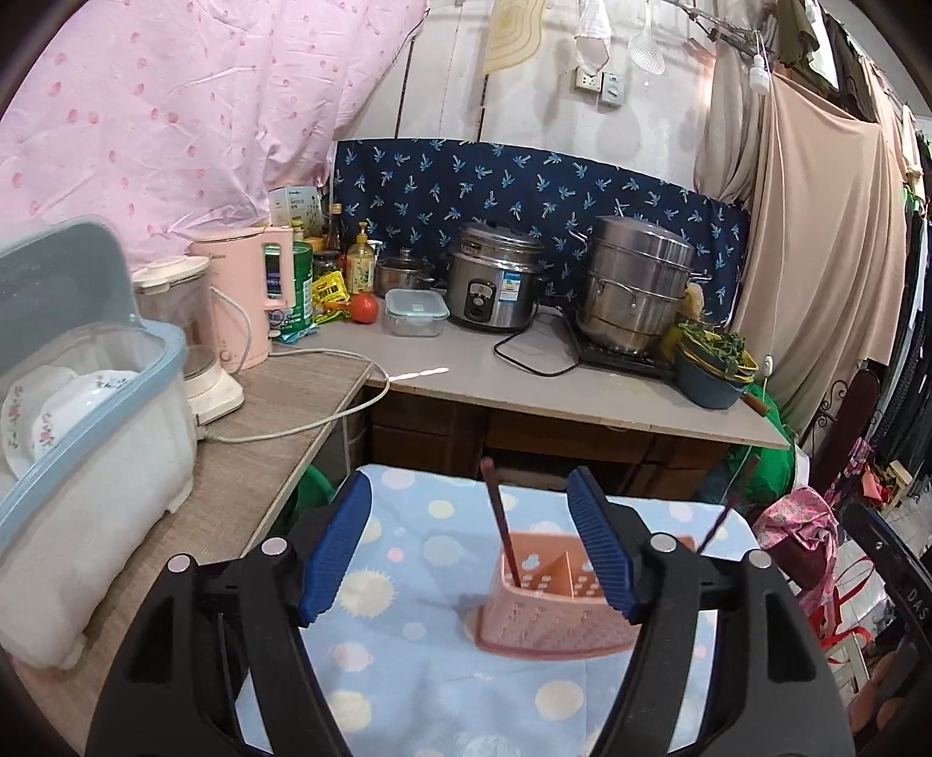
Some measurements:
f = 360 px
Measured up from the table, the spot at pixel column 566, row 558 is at 0.12 meters.
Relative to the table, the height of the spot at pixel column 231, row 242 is 0.27 meters.
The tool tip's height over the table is 0.28 meters.
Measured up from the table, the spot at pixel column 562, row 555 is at 0.12 meters.
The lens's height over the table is 0.38 meters.
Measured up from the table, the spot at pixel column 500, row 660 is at 0.00 meters.
